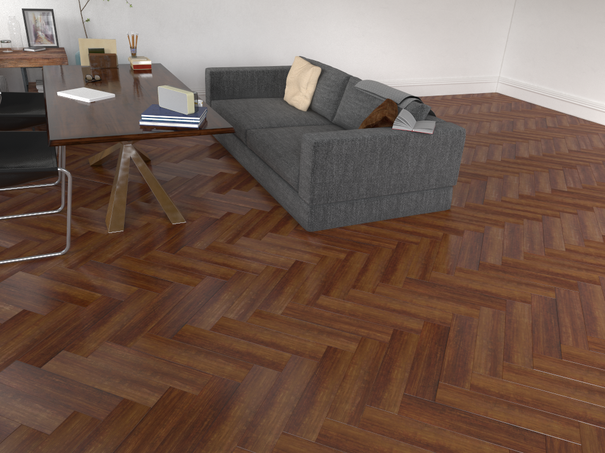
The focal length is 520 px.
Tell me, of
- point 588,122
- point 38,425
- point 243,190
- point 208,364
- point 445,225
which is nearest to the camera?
point 38,425

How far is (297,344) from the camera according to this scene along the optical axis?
254 cm

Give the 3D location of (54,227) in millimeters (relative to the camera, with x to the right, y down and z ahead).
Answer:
(-1648, -70, 3484)

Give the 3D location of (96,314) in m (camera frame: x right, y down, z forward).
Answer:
(-1.05, 0.39, 2.66)

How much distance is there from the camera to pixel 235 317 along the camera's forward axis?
8.88 feet

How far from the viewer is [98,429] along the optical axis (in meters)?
2.02

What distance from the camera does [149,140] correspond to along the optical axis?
17.2 ft

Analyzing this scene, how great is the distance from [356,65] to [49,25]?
3.78m

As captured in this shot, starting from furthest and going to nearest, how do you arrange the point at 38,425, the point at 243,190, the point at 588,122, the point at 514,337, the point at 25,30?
the point at 588,122, the point at 25,30, the point at 243,190, the point at 514,337, the point at 38,425

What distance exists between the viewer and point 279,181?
13.0ft

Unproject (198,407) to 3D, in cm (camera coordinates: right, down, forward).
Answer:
(-43, 70, 215)

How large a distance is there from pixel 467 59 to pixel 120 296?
22.3ft

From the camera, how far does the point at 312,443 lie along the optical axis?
2014mm

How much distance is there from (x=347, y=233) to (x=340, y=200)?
24 centimetres

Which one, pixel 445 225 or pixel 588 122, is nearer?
pixel 445 225

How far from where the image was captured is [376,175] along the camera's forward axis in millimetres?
3639

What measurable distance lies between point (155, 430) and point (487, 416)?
1350 millimetres

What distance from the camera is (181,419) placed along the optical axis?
2086 millimetres

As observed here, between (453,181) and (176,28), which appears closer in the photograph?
(453,181)

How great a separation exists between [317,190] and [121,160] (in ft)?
4.92

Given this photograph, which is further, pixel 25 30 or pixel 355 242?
pixel 25 30

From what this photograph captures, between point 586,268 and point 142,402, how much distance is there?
2798 mm

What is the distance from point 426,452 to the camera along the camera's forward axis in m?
2.00
